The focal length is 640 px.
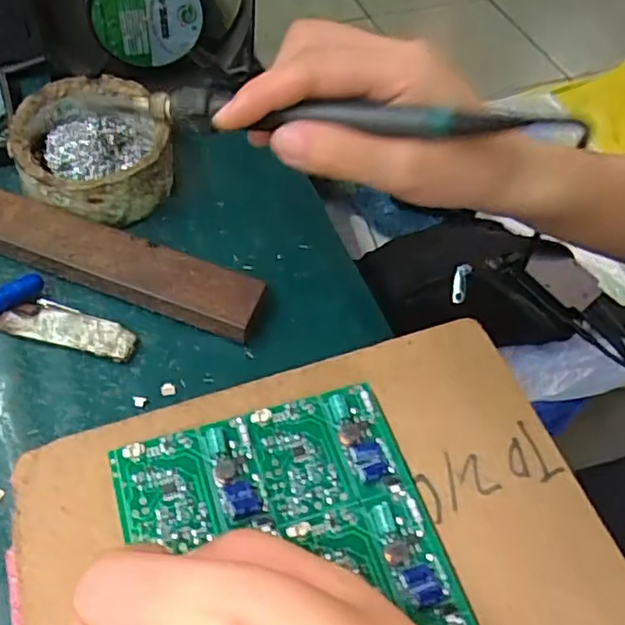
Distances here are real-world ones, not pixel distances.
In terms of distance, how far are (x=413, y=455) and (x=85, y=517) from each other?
0.425 feet

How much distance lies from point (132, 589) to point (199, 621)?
0.022 m

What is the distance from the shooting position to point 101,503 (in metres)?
0.238

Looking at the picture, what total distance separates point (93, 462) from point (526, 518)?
0.168 m

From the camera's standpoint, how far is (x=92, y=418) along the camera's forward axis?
10.83 inches

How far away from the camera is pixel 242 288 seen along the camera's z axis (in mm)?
300

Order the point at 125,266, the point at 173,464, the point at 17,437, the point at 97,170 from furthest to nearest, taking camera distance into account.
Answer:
1. the point at 97,170
2. the point at 125,266
3. the point at 17,437
4. the point at 173,464

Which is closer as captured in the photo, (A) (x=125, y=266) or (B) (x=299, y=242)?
(A) (x=125, y=266)

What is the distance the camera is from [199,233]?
0.339 m

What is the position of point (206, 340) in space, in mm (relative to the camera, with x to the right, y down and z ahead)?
(-50, 13, 300)

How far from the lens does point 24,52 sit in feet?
1.295

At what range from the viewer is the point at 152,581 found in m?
0.155

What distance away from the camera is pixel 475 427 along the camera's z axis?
0.898ft

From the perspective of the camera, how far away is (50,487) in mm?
239

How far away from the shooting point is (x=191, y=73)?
0.382 m

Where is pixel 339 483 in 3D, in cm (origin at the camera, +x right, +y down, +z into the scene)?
(1.0, 6.4, 24.2)

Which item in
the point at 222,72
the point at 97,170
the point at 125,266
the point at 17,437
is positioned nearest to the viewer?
the point at 17,437

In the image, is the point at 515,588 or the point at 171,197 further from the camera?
the point at 171,197

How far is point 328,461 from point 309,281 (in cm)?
11.0

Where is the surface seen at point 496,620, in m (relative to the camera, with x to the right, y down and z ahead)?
(0.064, 0.108, 0.233)

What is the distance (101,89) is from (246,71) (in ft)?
0.300

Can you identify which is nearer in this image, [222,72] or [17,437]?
[17,437]

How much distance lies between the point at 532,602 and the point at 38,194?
285mm
